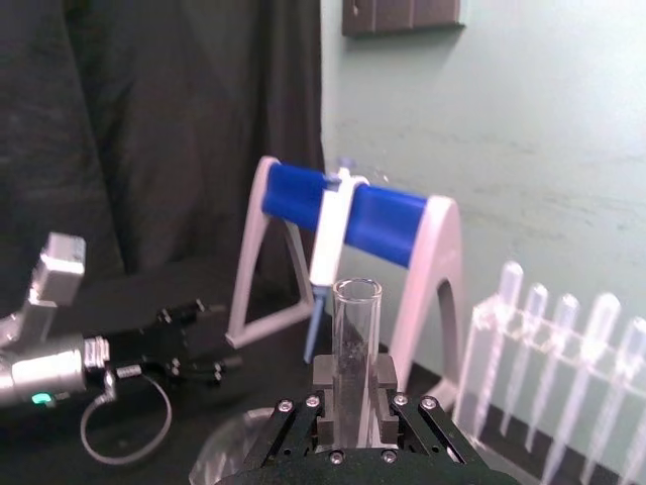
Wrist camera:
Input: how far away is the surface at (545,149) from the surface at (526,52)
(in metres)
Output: Somewhere around 0.158 meters.
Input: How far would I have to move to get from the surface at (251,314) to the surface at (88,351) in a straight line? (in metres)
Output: Roughly 0.321 meters in a straight line.
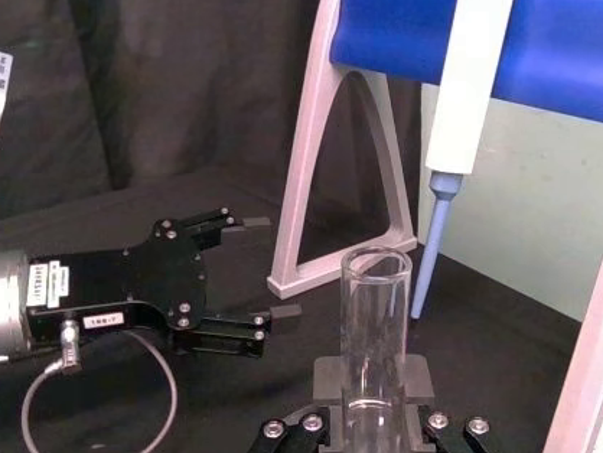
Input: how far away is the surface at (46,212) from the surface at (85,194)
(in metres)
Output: Somewhere around 0.053 meters.
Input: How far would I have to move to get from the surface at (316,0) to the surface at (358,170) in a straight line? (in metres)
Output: Roughly 0.292 meters in a straight line.
